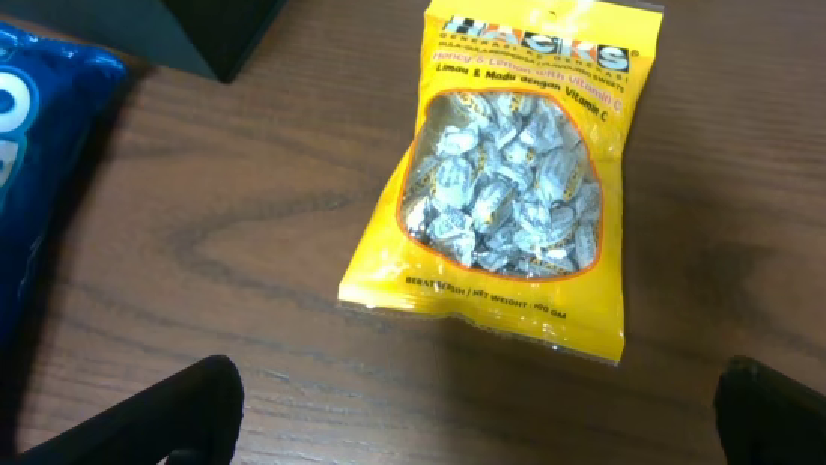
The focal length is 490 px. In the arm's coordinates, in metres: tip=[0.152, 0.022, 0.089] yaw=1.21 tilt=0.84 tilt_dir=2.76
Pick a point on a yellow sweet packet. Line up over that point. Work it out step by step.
Yellow sweet packet: at (489, 247)
Going straight down, the gripper lands at: (472, 412)
Gap right in the image: about 0.006 m
Gap up in the image: about 0.057 m
Image right, in the arm's axes = (cos(yaw), sin(yaw)) = (cos(1.21), sin(1.21)) = (0.353, 0.936)
Image up, in the arm's axes = (-sin(yaw), cos(yaw)) = (-0.936, 0.353)
Move = gap right * image right + gap up * image up = 0.006 * (0.353, 0.936) + 0.057 * (-0.936, 0.353) = (-0.051, 0.026) m
Target = tip + move = (0.152, 0.022) + (-0.051, 0.026) = (0.101, 0.048) m
Length of the move = sqrt((-0.051)^2 + 0.026^2) = 0.057 m
Lined up before the move (within 0.02 m)? 0.057 >= 0.02, so no
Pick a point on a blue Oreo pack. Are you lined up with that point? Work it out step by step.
Blue Oreo pack: at (62, 75)
Going straight down, the gripper lands at: (472, 412)
Gap right in the image: about -0.174 m
Gap up in the image: about 0.130 m
Image right, in the arm's axes = (cos(yaw), sin(yaw)) = (cos(1.21), sin(1.21)) = (0.353, 0.936)
Image up, in the arm's axes = (-sin(yaw), cos(yaw)) = (-0.936, 0.353)
Move = gap right * image right + gap up * image up = -0.174 * (0.353, 0.936) + 0.130 * (-0.936, 0.353) = (-0.183, -0.117) m
Target = tip + move = (0.152, 0.022) + (-0.183, -0.117) = (-0.031, -0.095) m
Length of the move = sqrt((-0.183)^2 + (-0.117)^2) = 0.217 m
Lined up (within 0.02 m)? 0.217 >= 0.02, so no
